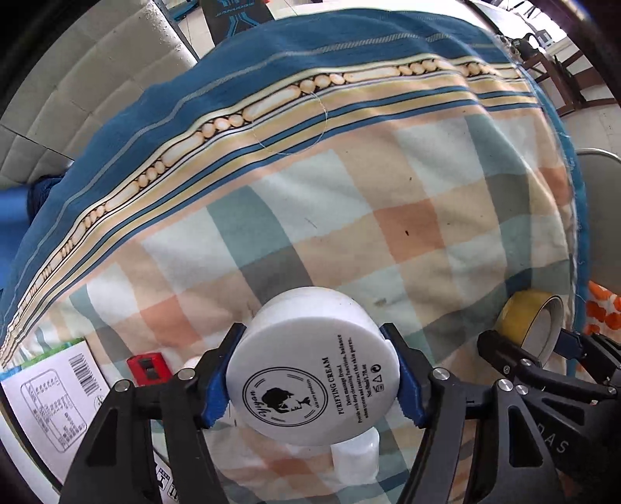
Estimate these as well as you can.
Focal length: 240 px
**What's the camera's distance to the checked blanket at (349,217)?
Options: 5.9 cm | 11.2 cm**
11.2 cm

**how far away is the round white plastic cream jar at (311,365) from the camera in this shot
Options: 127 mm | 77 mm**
77 mm

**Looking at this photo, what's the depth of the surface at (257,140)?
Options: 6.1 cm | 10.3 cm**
10.3 cm

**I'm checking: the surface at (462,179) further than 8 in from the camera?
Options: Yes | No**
No

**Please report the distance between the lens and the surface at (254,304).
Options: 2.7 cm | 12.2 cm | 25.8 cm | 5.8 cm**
12.2 cm

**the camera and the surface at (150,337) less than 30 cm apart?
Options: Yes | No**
Yes

